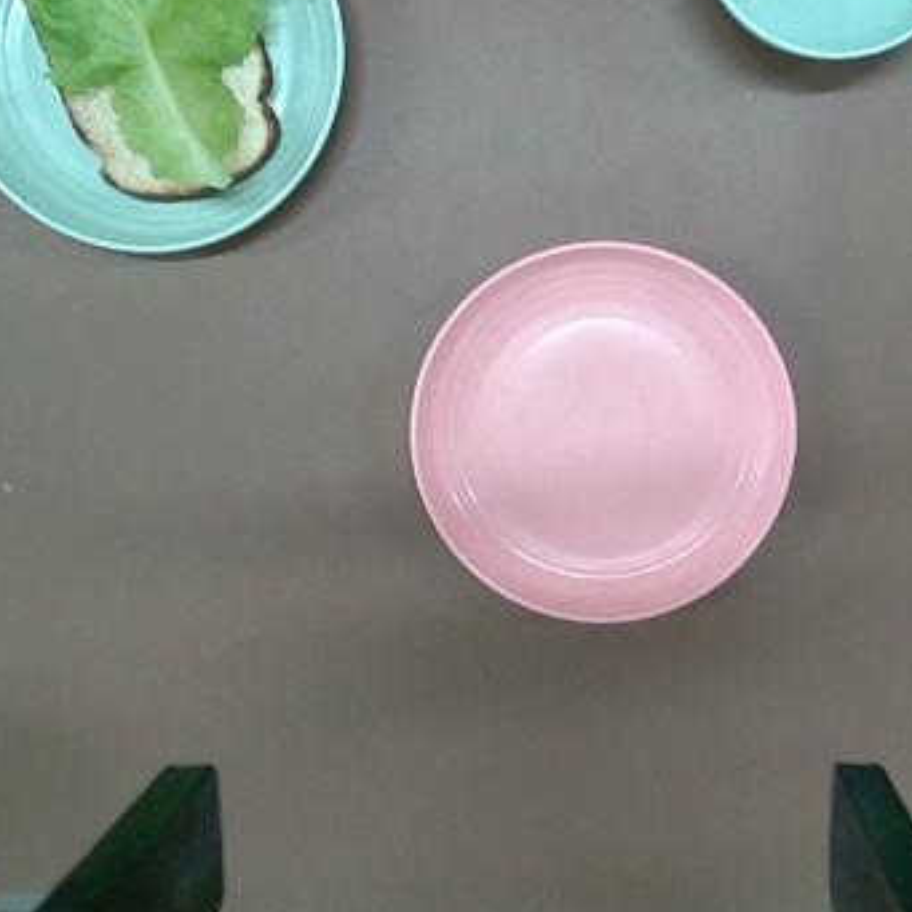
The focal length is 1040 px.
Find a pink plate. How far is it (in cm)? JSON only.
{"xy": [600, 437], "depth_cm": 55.5}
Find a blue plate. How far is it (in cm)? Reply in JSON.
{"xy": [6, 105], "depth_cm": 52.8}
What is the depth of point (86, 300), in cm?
54.9
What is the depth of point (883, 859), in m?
0.122
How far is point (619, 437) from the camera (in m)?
0.555
